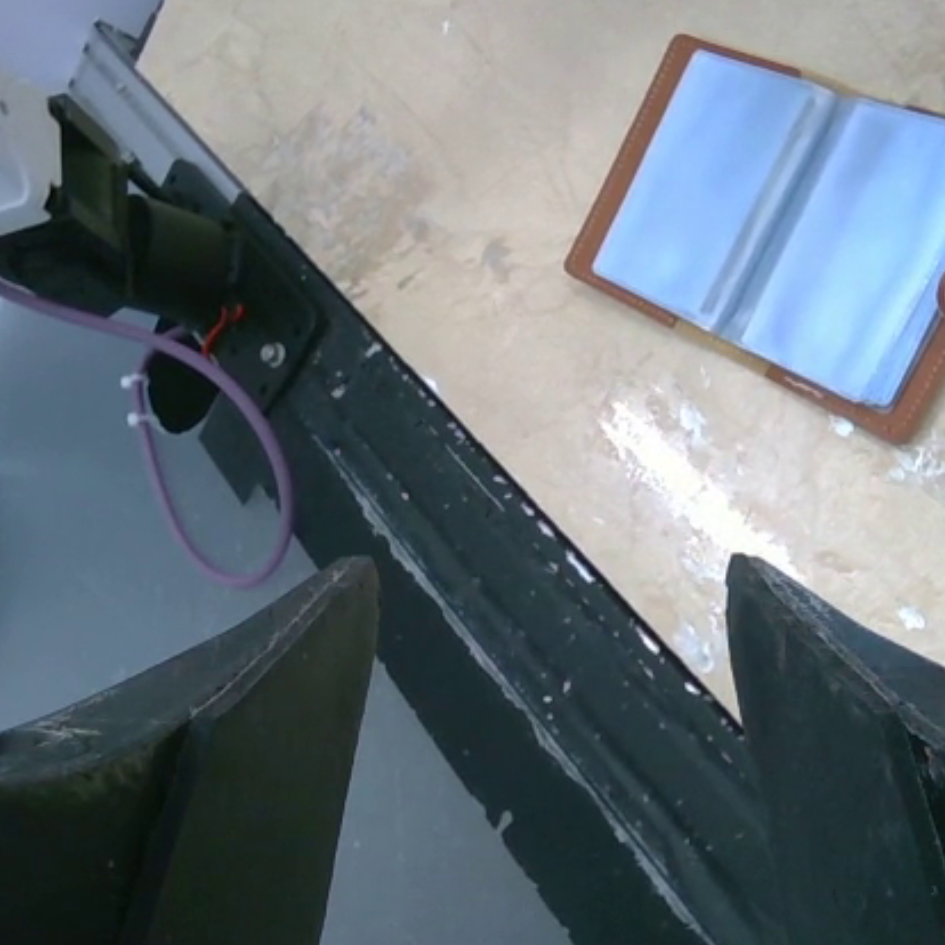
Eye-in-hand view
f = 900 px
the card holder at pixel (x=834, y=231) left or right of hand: right
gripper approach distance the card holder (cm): 17.9
